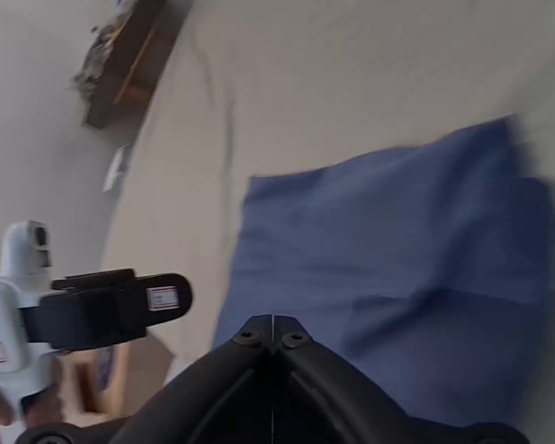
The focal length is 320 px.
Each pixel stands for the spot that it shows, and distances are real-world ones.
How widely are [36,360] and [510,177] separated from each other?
33.6 centimetres

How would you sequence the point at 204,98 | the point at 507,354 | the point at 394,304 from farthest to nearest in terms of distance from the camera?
1. the point at 204,98
2. the point at 394,304
3. the point at 507,354

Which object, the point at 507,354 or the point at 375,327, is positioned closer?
the point at 507,354

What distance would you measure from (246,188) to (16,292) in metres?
0.27

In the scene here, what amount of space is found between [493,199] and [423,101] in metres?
0.10

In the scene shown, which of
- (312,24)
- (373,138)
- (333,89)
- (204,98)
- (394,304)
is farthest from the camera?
(204,98)

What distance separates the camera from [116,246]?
0.86 m

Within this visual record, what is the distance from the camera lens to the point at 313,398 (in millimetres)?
73

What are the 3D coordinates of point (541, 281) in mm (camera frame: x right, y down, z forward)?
(135, 35, 126)

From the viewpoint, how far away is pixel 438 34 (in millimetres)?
213

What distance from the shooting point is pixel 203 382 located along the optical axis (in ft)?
0.23

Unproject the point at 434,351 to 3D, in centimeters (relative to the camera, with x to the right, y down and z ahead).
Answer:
(9.0, 7.7, 16.2)

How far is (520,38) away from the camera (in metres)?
0.15

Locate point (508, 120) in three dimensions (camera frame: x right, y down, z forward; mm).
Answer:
(145, -59, 159)

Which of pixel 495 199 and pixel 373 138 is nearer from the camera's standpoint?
pixel 495 199

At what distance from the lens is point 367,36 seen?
0.28 m

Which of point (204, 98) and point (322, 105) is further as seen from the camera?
point (204, 98)

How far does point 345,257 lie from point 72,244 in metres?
2.43

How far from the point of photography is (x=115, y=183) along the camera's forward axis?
6.083ft

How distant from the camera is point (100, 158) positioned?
2128 mm

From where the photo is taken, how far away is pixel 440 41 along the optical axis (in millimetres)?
210

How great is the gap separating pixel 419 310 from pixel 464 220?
0.196ft

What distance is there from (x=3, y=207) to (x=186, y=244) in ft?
7.47
